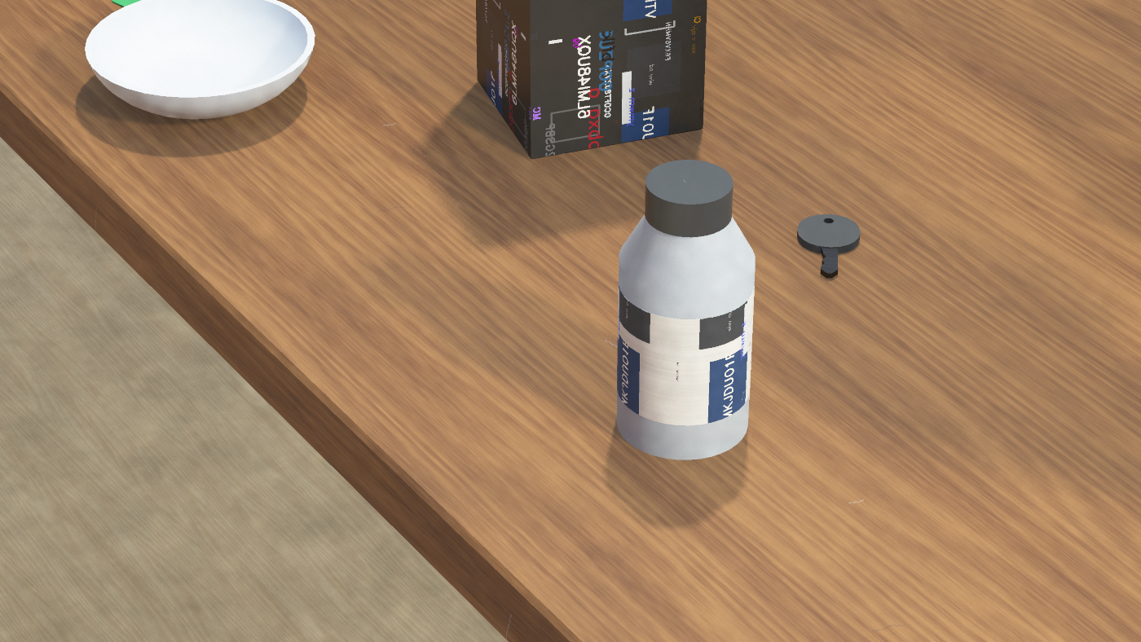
Compare the depth of the bowl seen at (200, 54) and the bottle seen at (685, 317); which is closer to the camera? Reply in plain English.
That's the bottle.
Would pixel (648, 354) be farther from the viewpoint than pixel (1070, 226)?
No
Camera distance of the key seen at (828, 239)? Reply in plain English.
Roughly 114.9 centimeters.
Camera distance of pixel (566, 407)? Reply in plain English.
105.8 centimeters.
What distance is pixel (635, 12) from the camera at? Reply in plain English.
It's about 118.5 centimeters away.
